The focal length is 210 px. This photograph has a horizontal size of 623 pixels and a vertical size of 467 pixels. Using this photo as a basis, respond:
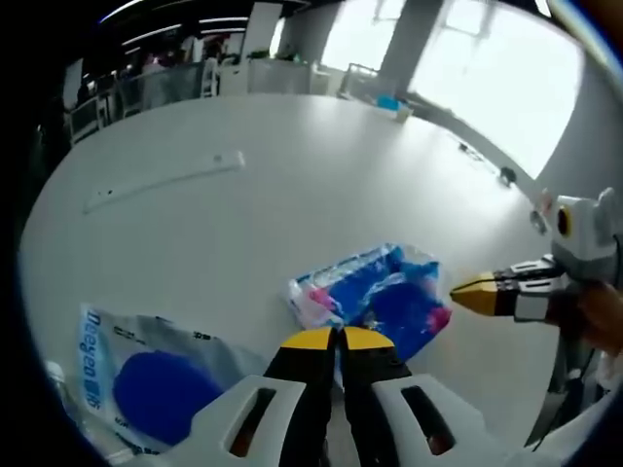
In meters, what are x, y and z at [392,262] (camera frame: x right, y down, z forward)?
(0.058, 0.021, 0.190)

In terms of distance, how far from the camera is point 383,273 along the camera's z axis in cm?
17.9

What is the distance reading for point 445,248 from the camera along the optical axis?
0.262 meters

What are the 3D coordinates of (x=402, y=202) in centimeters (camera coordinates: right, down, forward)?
(11.0, -5.8, 30.7)

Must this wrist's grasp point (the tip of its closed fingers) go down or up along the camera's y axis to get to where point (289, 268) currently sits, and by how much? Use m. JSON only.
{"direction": "up", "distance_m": 0.025}

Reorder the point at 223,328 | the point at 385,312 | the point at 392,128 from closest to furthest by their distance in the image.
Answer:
the point at 223,328, the point at 385,312, the point at 392,128

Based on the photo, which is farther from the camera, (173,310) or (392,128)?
(392,128)

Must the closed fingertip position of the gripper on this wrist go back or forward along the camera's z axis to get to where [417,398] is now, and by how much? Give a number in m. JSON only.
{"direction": "back", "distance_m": 0.075}

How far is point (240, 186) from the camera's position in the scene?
0.788 feet

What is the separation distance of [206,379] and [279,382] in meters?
0.082

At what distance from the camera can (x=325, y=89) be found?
2617mm

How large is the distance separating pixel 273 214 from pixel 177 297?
0.134 m

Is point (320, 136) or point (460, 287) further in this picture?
point (320, 136)

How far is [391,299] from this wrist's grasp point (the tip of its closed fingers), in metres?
0.062

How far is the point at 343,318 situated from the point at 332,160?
11.07 inches

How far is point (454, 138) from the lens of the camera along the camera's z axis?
1.071 m

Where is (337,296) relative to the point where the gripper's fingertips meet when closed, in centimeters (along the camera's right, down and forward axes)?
(0.7, -0.7, 3.2)

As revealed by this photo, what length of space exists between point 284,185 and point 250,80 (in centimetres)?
119.5

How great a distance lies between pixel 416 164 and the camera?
44.0 centimetres

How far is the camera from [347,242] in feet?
0.728

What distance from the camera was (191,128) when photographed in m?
0.330

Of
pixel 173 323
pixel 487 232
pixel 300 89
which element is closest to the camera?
pixel 173 323

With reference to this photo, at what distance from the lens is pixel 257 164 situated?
280 mm

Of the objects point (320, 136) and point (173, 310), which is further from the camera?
point (320, 136)

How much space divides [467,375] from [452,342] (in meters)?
0.043

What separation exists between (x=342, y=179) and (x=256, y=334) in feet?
0.801

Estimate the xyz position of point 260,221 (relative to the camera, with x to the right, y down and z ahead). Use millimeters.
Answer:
(-76, -20, 212)
